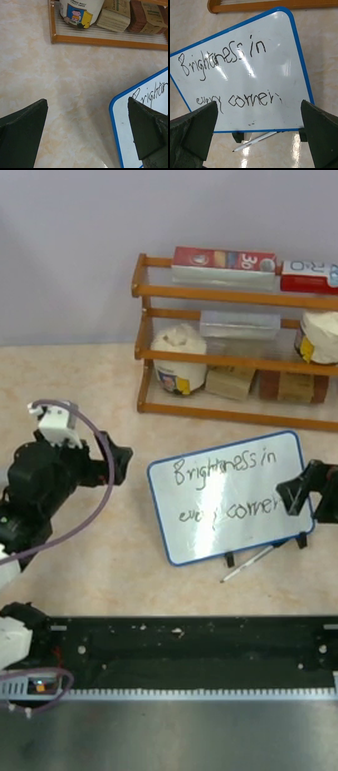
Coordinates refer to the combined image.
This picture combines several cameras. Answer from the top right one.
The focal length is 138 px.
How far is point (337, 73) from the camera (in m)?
0.278
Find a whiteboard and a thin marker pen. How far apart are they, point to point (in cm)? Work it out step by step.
Whiteboard: at (267, 75), depth ≈ 23.4 cm
Thin marker pen: at (256, 140), depth ≈ 31.7 cm
Offset in the image plane ≈ 14.6 cm
Depth offset = 31.7 − 23.4 = 8.3 cm
Distance = √(offset in the image plane² + depth offset²) = √(14.6² + 8.3²) = 16.8 cm
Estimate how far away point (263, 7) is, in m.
0.370
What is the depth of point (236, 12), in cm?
43.9
